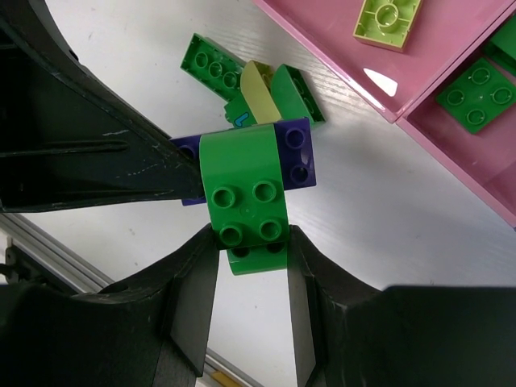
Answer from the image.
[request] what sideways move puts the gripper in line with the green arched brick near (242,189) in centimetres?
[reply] 0.3 centimeters to the left
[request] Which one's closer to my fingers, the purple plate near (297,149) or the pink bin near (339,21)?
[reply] the purple plate
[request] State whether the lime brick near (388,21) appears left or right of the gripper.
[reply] right
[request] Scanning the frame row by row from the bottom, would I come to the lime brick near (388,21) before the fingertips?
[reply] no
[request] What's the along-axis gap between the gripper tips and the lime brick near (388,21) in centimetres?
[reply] 12.5 centimeters
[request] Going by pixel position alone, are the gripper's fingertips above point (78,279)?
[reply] yes
